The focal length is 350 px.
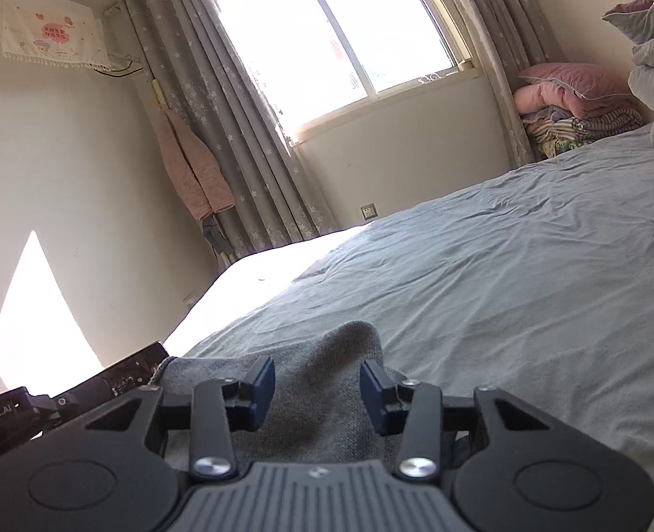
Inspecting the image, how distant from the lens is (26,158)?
1039mm

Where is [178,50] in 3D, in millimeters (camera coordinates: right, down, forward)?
(-944, -1415, 1810)

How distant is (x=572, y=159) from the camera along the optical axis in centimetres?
86.9

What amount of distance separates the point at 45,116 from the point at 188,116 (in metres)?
0.95

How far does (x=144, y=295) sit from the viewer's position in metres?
1.59

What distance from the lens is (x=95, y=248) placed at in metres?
1.36

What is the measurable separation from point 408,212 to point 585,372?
88.3cm

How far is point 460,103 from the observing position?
73.53 inches

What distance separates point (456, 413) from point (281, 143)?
2045 millimetres

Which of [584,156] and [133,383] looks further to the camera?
[584,156]

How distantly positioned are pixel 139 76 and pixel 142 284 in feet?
4.90

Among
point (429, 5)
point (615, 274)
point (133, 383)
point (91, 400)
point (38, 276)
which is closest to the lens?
point (615, 274)

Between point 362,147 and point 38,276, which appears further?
point 362,147

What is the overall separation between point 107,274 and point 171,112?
3.590 feet

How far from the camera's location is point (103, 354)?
121.3 centimetres

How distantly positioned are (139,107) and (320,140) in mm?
1290

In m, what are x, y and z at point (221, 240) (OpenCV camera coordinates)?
(-0.659, -0.166, 2.125)

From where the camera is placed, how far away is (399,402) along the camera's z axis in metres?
0.09

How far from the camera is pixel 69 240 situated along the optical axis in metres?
1.22

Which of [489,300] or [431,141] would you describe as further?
[431,141]

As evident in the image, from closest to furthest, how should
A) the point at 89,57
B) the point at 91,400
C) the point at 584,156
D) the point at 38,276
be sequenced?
the point at 91,400 < the point at 584,156 < the point at 38,276 < the point at 89,57

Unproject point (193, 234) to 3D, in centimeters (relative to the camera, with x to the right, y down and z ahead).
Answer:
(-87.6, -21.1, 218.8)

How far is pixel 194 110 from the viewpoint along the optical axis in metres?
1.92
